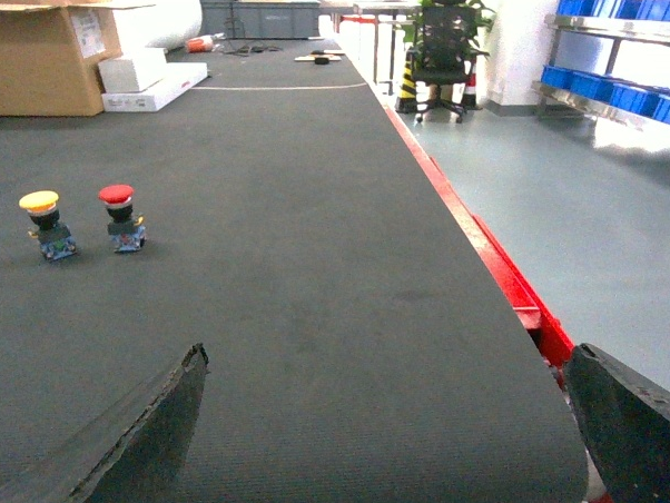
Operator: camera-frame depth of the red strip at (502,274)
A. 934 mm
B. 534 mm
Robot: B. 534 mm
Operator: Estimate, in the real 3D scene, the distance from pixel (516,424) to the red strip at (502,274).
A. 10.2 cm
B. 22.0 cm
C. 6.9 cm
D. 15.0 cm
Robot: B. 22.0 cm
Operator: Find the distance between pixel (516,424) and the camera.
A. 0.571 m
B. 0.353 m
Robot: B. 0.353 m
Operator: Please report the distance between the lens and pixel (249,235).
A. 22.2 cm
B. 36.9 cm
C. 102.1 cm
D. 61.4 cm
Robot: D. 61.4 cm
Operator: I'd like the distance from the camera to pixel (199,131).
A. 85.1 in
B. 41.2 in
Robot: B. 41.2 in
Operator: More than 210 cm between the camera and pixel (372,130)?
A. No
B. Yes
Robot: A. No
